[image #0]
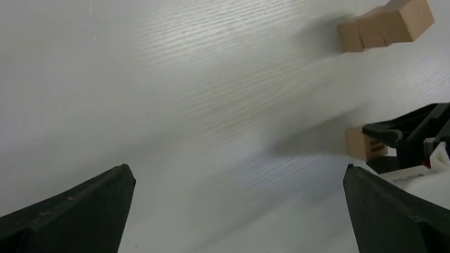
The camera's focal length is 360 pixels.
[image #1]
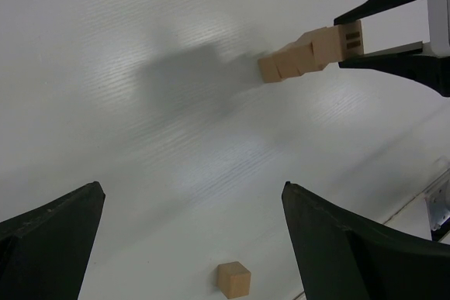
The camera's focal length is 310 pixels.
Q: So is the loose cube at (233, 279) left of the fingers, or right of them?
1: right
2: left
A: 1
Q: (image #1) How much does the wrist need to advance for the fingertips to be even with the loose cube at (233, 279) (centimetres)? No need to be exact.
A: 3 centimetres.
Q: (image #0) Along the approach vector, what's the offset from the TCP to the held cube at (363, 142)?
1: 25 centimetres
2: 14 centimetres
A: 2
